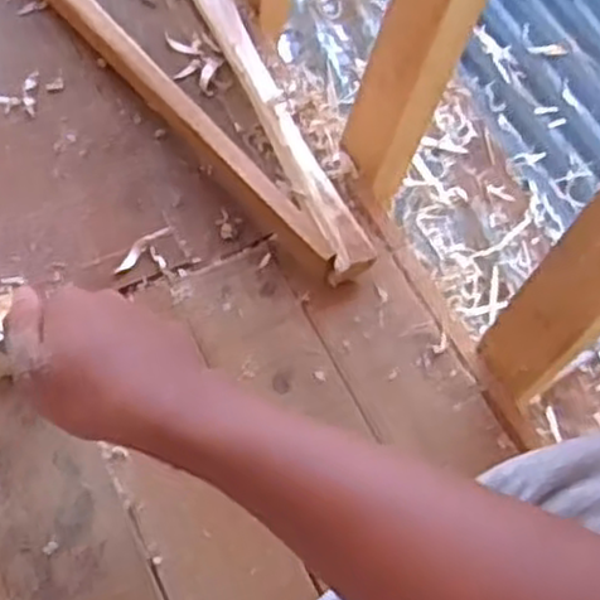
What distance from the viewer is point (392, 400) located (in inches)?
25.02

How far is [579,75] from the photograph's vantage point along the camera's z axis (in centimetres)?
151.5

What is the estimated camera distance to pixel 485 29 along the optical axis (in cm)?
150.8

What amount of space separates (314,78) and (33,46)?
2.268 feet

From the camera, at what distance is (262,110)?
2.310ft

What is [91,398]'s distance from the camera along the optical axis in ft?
1.411

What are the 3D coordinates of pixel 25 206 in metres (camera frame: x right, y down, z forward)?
(-0.207, -0.071, 0.654)

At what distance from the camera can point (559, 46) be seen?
1.518 metres

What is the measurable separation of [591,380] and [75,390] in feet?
3.246

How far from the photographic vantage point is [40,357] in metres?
0.441

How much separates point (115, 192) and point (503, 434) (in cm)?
33.1

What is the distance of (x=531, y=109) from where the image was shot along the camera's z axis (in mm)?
1453

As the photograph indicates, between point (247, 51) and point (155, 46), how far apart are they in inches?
3.30

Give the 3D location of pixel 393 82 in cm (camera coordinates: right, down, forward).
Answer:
(6.6, -15.7, 65.0)

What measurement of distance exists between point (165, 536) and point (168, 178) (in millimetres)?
272

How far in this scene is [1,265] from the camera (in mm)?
627

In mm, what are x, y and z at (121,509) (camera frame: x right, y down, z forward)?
(-115, 134, 573)

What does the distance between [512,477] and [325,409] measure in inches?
7.48
